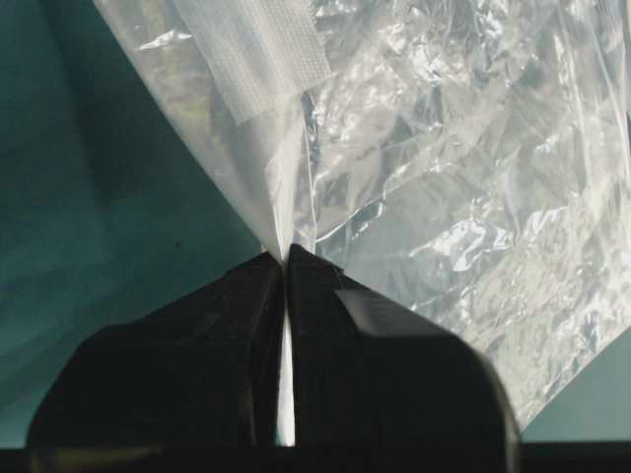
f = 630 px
<question>Would you say the surface at (105, 165) sits under 300 mm away from the camera? (Y/N)</question>
<answer>Y</answer>
<question>Would you say the surface at (569, 171) sits under 400 mm away from the camera? (Y/N)</question>
<answer>Y</answer>
<question>Would you say the surface at (175, 260) sits under 100 mm away from the camera? (Y/N)</question>
<answer>N</answer>
<question>Would you say the surface at (349, 127) sits under 100 mm away from the camera? (Y/N)</question>
<answer>N</answer>
<question>Would you say the surface at (508, 329) sits under 400 mm away from the camera? (Y/N)</question>
<answer>Y</answer>
<question>Would you say the surface at (53, 83) sits under 240 mm away from the camera? (Y/N)</question>
<answer>Y</answer>
<question>Q: distance between the surface at (349, 127) and the surface at (105, 165)? Use a full sentence.</question>
<answer>The segment joining the surface at (349, 127) and the surface at (105, 165) has a length of 77 mm.</answer>
